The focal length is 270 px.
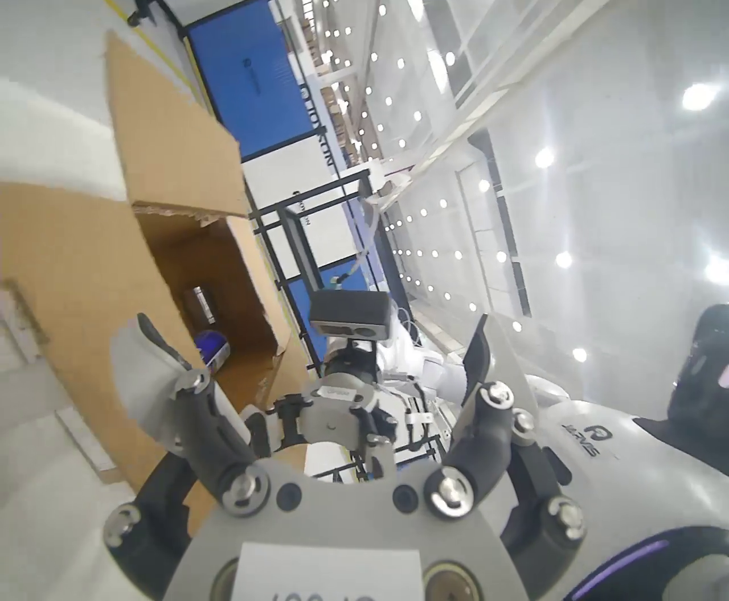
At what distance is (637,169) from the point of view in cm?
290.2

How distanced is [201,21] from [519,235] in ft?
17.200

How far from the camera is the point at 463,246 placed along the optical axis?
5727 mm

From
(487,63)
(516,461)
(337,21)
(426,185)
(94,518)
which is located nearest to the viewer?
(516,461)

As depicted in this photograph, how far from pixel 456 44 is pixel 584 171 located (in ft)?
8.463

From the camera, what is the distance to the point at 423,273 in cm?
674.9

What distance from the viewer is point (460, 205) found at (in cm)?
535.8

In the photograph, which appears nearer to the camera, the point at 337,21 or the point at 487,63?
the point at 487,63

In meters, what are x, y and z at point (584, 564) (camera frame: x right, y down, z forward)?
(0.292, 0.321, 0.295)

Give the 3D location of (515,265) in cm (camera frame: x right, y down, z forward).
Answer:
(304.5, -72.8, 489.3)

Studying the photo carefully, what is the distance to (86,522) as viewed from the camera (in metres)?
0.219

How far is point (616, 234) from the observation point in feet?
10.951

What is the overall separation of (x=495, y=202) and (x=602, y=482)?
211.04 inches

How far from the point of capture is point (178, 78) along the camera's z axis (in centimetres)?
234.3

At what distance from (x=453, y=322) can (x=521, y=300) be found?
171.4 cm

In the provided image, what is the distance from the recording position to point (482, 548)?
48 mm

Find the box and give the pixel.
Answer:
[74, 272]

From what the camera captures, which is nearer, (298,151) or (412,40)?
(298,151)
